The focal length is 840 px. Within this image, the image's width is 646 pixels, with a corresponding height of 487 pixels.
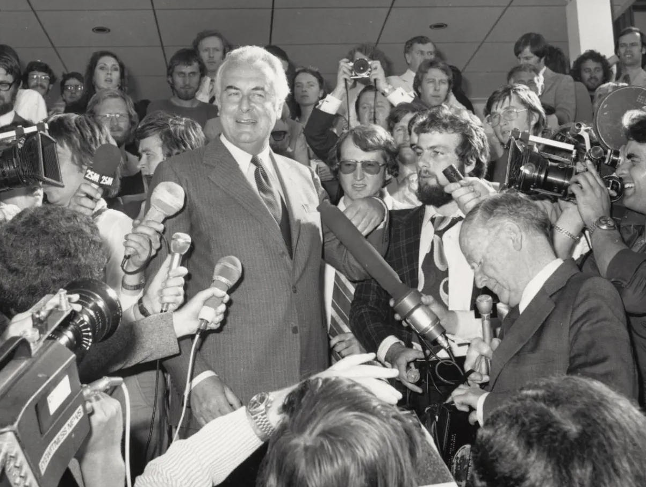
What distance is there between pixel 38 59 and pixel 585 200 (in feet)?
21.2

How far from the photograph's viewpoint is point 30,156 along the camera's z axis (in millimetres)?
2602

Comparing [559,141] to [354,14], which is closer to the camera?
[559,141]

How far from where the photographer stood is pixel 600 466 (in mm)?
1156

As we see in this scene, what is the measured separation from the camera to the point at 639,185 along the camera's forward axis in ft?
8.18

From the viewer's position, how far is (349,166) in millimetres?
3250

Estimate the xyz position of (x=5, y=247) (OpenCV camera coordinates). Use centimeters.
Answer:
(-69, 1, 177)

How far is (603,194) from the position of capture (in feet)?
8.09

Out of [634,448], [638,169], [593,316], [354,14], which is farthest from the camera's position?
[354,14]

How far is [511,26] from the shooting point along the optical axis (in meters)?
7.39

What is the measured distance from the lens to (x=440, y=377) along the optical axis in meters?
2.42

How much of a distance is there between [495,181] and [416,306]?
1.13 m

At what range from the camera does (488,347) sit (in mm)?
2131

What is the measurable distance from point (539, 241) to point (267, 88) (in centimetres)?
89

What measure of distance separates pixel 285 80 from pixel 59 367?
1.67 m

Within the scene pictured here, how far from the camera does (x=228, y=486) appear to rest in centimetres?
211

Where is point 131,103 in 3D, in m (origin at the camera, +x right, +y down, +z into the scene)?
(-0.96, -0.70, 4.16)

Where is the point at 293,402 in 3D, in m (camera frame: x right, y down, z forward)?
(-0.04, 0.23, 1.19)

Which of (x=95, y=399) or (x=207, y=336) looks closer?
(x=95, y=399)

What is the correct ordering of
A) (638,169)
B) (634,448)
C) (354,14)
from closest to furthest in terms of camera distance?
(634,448)
(638,169)
(354,14)

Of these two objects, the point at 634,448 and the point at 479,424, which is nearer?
the point at 634,448

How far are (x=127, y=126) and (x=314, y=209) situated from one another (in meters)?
1.85

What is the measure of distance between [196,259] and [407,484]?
1.29m
